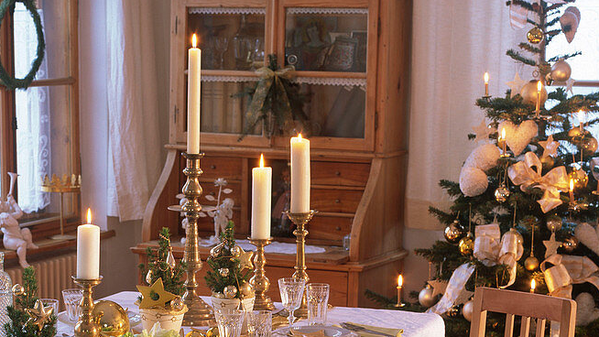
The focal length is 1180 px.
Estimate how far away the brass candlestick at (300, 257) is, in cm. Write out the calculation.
Opposite edges: (301, 213), (301, 316)
Real size: about 25.6 cm
Apparent size = 316 - 213 = 103 px
Depth = focal length * real size / apparent size = 1180 * 25.6 / 103 = 293.3 cm
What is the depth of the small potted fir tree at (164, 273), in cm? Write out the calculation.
Opposite edges: (164, 227), (167, 330)
Real size: about 23.3 cm
Apparent size = sqrt((167 - 164)^2 + (330 - 227)^2) = 103 px
Depth = focal length * real size / apparent size = 1180 * 23.3 / 103 = 266.9 cm
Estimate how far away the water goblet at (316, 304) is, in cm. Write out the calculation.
Opposite edges: (317, 283), (317, 324)
Real size: about 9.8 cm
Apparent size = 324 - 283 = 41 px
Depth = focal length * real size / apparent size = 1180 * 9.8 / 41 = 282.0 cm
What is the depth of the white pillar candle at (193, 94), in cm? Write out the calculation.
Opposite edges: (194, 33), (194, 154)
Real size: about 27.6 cm
Apparent size = 154 - 33 = 121 px
Depth = focal length * real size / apparent size = 1180 * 27.6 / 121 = 269.2 cm
